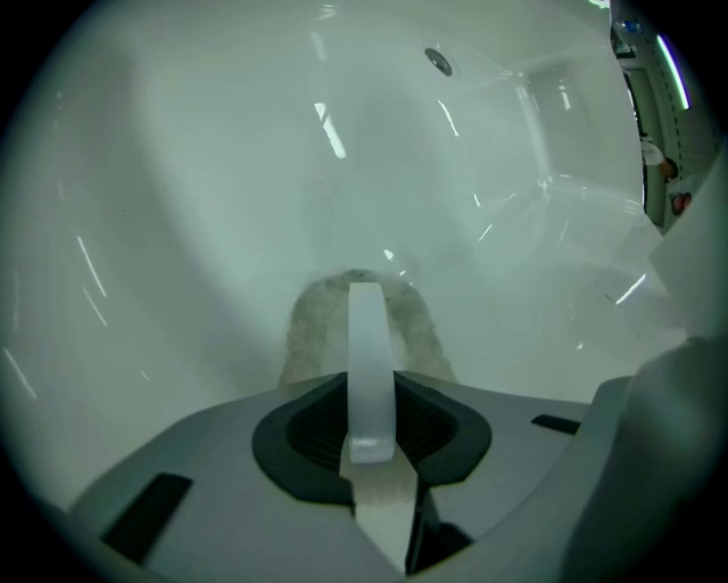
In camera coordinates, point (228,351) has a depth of 129 millimetres.
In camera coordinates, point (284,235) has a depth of 145 millimetres.
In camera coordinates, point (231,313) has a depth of 132 millimetres.
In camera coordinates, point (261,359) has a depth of 144 millimetres.
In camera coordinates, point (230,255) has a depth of 126 millimetres.
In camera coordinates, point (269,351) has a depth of 148 millimetres.
